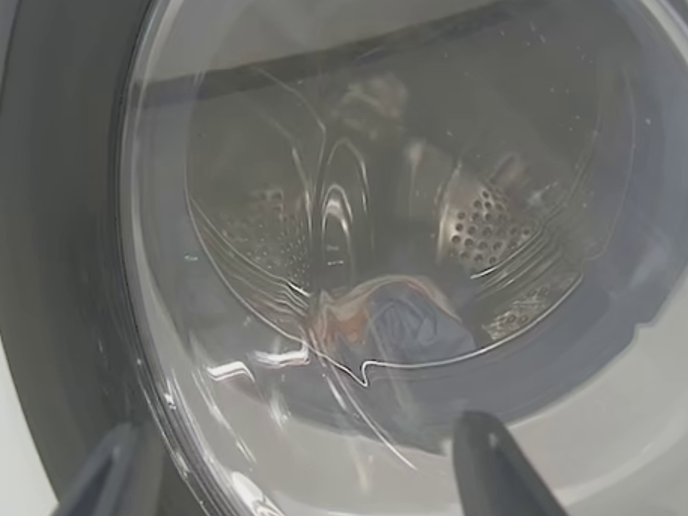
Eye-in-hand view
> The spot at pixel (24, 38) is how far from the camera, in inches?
The camera is 12.6 in from the spot at pixel (24, 38).
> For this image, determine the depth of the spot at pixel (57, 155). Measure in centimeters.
The camera is 34.6 cm from the spot at pixel (57, 155).
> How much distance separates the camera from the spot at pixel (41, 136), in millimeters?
Somewhere near 341 mm.
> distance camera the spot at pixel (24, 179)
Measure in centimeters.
Roughly 34.9 cm.
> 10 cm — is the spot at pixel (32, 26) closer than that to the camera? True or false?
False
